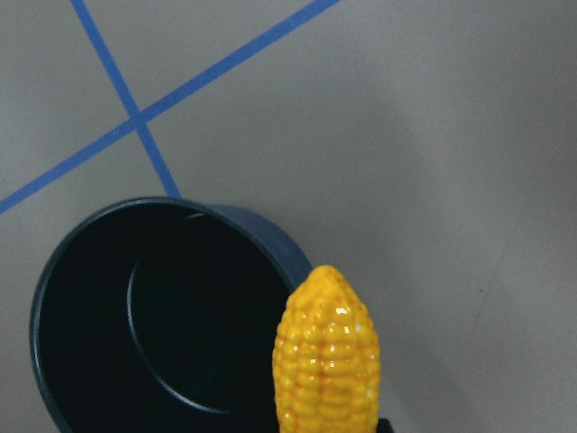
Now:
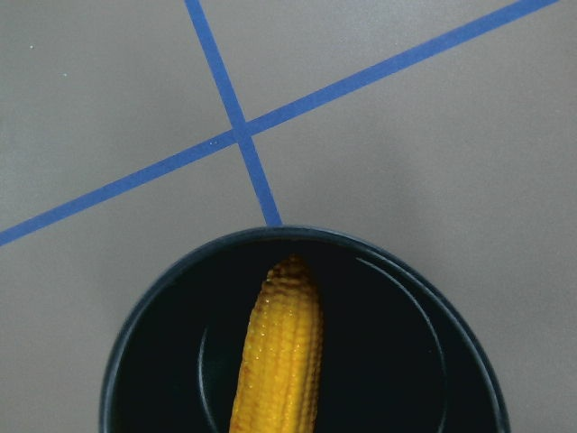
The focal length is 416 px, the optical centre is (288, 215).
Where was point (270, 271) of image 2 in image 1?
moved
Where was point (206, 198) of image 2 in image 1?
[117, 181]
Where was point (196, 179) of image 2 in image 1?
[106, 165]
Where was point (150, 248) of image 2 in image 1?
hidden
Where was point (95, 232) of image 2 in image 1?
[34, 219]
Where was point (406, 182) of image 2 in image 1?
[272, 148]
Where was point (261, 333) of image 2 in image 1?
moved
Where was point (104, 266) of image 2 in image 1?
[45, 247]
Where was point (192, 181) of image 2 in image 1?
[104, 167]
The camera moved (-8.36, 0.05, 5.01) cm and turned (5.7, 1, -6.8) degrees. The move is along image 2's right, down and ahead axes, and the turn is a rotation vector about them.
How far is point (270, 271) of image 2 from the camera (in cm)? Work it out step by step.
In image 1: it moved, so can't triangulate
Depth by eye ≈ 23.8 cm
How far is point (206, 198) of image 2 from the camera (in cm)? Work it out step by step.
In image 1: (117, 181)
Lens distortion: small
Corrected for the turn = (117, 181) rotated by (-5.7, -1, 6.8) degrees = (112, 202)
Shift in x = 112 − 206 = -94 px
Pixels from centre = 112 − 288 = -176 px
Depth = (focal length × move right − pixels from centre × move ahead) / shift = (416 × (-8.36) − (-176) × 5.01) / (-94) = (-3477.76 − (-881.76)) / (-94) = -2596 / (-94) = 27.6 cm
